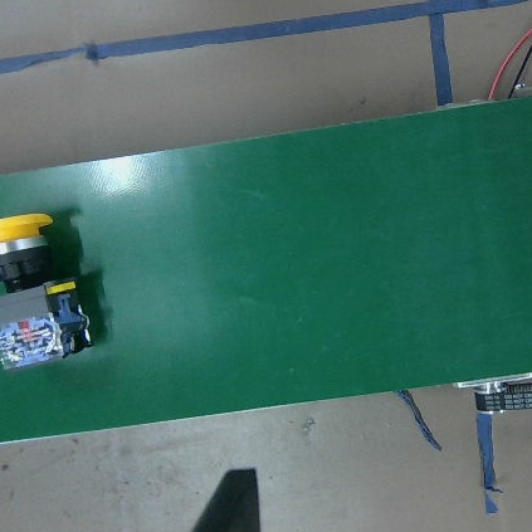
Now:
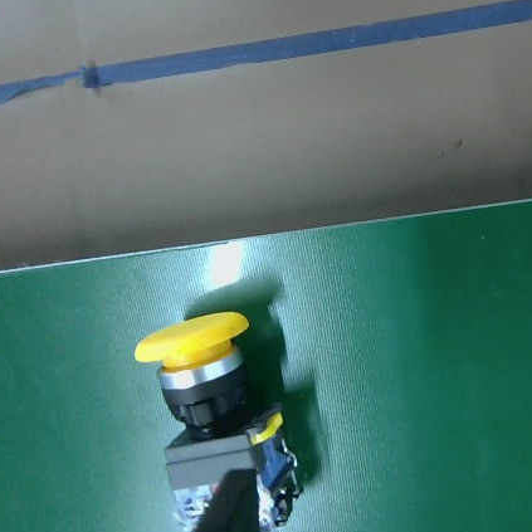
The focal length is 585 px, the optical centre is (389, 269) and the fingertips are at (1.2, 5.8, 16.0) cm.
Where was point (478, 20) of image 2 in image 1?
[374, 18]
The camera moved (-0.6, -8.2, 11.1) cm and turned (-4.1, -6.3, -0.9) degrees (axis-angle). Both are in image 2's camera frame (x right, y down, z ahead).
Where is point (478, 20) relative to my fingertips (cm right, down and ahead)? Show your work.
In image 1: (374, 18)
Lens distortion: small
Corrected for the turn = (374, 18) rotated by (4.1, 6.3, 0.9) degrees = (444, -34)
Shift in y = -34 - 20 = -54 px
Pixels from centre = -34 - 269 = -303 px
Depth = (focal length * move down - pixels from centre * move ahead) / shift = (585 * (-8.2) - (-303) * 11.1) / (-54) = (-4797 - (-3363.3)) / (-54) = -1433.7 / (-54) = 26.6 cm
Right of the camera = (x - centre x) * depth / focal length = (478 - 389) * 26.6 / 585 = 4.0 cm
Down from the camera = (y - centre y) * depth / focal length = (20 - 269) * 26.6 / 585 = -11.3 cm
From the fingertips = (right, down, depth) - fingertips = (4.0, -11.3, 26.6) - (1.2, 5.8, 16.0) = (2.8, -17.1, 10.6) cm
Would closing now pinch that exact spot? no
